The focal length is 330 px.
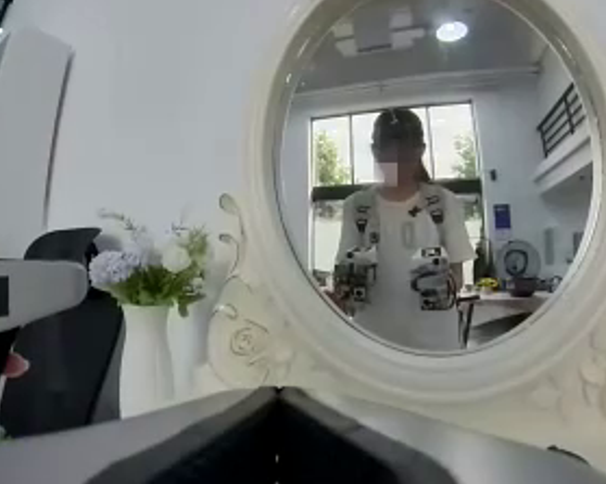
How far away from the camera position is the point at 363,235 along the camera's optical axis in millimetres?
461

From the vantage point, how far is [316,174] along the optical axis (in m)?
0.488

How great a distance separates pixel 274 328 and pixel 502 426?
0.321 meters

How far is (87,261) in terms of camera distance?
2.178 feet

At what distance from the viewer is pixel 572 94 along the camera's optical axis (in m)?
0.355

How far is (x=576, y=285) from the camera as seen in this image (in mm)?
323

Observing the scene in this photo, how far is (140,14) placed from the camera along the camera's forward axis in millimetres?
764

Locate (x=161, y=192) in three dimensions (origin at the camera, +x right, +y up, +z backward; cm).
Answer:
(-28.5, 10.1, -62.3)

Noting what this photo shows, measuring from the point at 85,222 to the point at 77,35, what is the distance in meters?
0.847

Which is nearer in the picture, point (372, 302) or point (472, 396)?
point (472, 396)

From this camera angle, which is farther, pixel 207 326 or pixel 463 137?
pixel 207 326

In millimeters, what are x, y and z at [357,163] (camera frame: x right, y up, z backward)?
(81, 116, -477)

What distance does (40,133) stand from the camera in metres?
0.940

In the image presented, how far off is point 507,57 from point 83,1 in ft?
5.177

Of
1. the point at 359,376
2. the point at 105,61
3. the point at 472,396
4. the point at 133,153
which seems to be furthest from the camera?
the point at 105,61

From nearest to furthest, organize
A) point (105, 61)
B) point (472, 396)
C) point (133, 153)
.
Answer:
point (472, 396) → point (133, 153) → point (105, 61)

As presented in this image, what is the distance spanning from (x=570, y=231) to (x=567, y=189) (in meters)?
0.053

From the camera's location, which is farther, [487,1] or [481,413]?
[487,1]

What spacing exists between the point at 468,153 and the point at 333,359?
1.091 feet

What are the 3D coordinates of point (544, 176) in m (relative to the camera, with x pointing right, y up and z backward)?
(0.316, 0.083, -0.375)

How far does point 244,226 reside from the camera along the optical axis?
0.483 m

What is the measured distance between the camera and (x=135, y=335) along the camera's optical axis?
46.6 centimetres

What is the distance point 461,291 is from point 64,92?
1.413 metres
